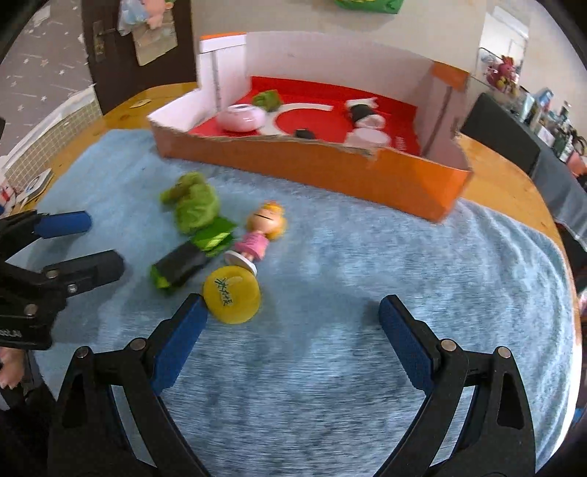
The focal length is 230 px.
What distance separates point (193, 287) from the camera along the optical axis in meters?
0.12

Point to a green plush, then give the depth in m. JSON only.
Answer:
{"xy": [194, 202], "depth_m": 0.134}

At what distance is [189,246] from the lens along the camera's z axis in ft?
0.41

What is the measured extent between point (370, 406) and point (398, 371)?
2.5 centimetres

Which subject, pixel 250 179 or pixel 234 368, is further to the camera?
pixel 250 179

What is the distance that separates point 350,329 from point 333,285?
0.03 meters

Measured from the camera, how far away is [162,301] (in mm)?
118

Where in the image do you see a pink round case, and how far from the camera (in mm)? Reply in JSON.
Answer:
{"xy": [240, 116], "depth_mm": 201}

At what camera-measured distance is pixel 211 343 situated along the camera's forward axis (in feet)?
0.37

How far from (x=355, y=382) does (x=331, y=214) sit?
108mm

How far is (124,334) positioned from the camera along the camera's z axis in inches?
4.07

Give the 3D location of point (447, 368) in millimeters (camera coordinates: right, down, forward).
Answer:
(55, 45, 56)

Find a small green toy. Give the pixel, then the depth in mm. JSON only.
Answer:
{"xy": [268, 98], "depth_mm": 232}

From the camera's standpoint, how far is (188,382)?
0.10 meters

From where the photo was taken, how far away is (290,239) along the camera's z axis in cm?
14.4

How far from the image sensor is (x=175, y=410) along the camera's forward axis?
87 millimetres

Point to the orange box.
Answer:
[367,172]

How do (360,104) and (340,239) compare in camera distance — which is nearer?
(340,239)

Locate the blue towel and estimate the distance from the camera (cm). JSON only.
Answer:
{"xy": [367, 257], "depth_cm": 13.8}

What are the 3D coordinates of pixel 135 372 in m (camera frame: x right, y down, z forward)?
(-0.053, 0.045, 0.053)

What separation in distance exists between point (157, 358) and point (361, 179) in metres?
0.15

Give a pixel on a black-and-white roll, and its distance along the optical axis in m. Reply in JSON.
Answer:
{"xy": [361, 111], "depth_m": 0.218}

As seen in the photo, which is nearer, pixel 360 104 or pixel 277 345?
pixel 277 345
